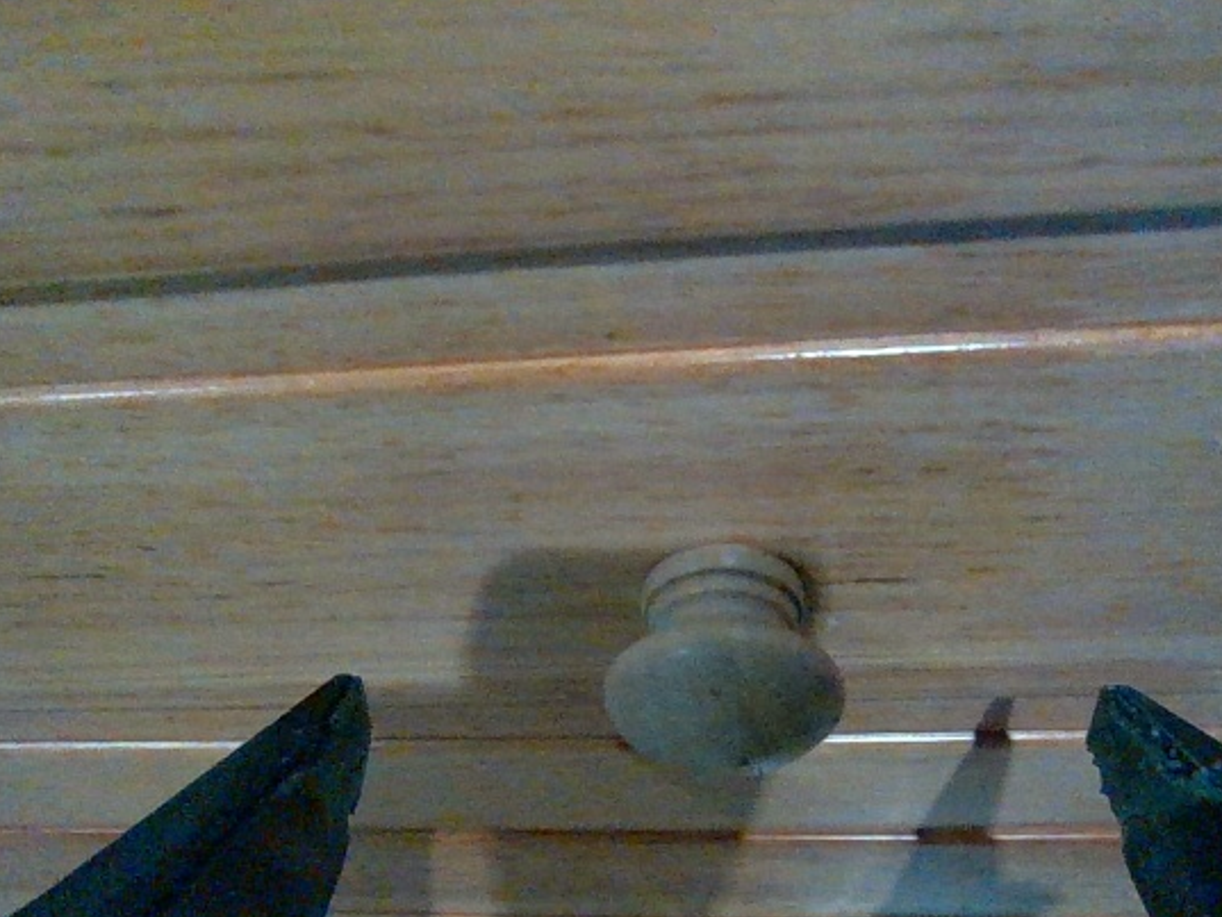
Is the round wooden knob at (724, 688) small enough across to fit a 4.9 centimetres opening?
yes
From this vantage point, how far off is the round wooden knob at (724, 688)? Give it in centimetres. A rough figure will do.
9 centimetres
